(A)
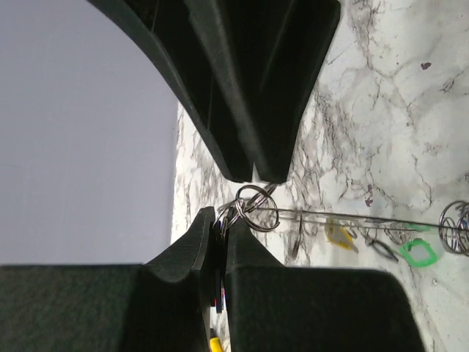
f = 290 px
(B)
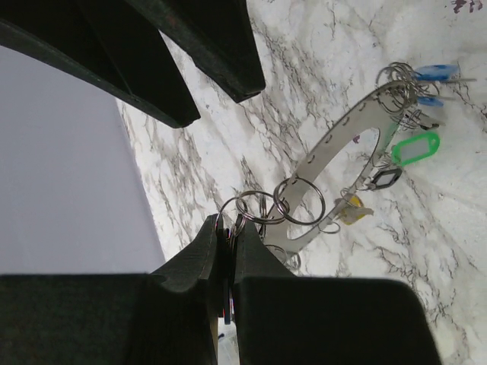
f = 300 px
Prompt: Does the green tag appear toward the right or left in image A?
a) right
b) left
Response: a

